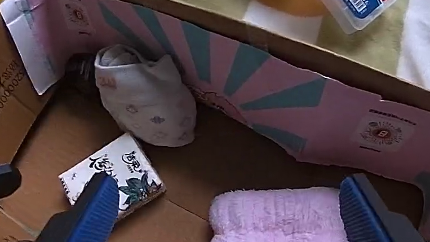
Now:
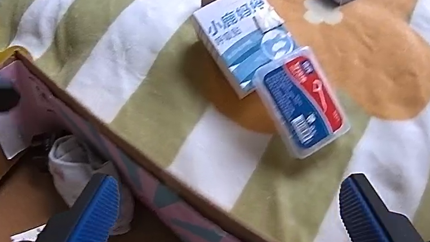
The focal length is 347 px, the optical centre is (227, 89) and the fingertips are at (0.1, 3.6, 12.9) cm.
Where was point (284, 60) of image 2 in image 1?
out of view
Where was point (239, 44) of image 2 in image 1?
out of view
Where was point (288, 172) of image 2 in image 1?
[348, 47]
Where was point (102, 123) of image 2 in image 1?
out of view
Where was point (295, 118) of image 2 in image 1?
out of view
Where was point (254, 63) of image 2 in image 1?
out of view
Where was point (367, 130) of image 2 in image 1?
[410, 3]
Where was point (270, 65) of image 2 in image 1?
out of view
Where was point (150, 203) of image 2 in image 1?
[218, 97]
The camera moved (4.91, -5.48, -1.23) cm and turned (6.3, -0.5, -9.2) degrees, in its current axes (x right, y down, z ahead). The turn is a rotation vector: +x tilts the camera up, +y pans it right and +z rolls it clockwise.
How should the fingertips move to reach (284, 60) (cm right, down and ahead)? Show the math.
Same point in image 1: out of view, so can't triangulate
Depth by eye ≈ 27.0 cm
Right of the camera = (x − centre x) × depth ÷ focal length = (284 − 227) × 27.0 ÷ 347 = 4.4 cm
Down from the camera = (y − centre y) × depth ÷ focal length = (60 − 89) × 27.0 ÷ 347 = -2.3 cm
From the fingertips = (right, down, depth) − fingertips = (4.4, -2.3, 27.0) − (0.1, 3.6, 12.9) = (4.3, -5.9, 14.1) cm
Between the fingers? no
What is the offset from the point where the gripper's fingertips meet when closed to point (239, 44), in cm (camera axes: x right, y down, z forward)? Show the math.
Same point in image 1: out of view, so can't triangulate
Depth by eye ≈ 29.6 cm
Right of the camera = (x − centre x) × depth ÷ focal length = (239 − 227) × 29.6 ÷ 347 = 1.0 cm
Down from the camera = (y − centre y) × depth ÷ focal length = (44 − 89) × 29.6 ÷ 347 = -3.8 cm
From the fingertips = (right, down, depth) − fingertips = (1.0, -3.8, 29.6) − (0.1, 3.6, 12.9) = (0.9, -7.4, 16.7) cm
Between the fingers? no
